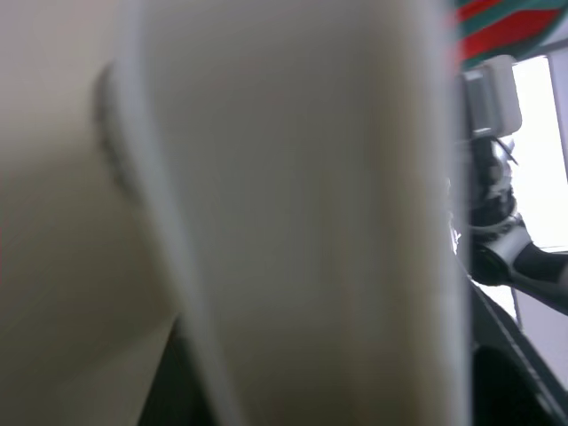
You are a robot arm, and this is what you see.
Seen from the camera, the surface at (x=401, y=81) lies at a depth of 3.2 in.
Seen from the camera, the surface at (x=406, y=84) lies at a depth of 3.2 in.
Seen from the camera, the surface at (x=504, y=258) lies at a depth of 13.9 in.
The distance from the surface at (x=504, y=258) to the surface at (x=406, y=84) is 13.6 in.
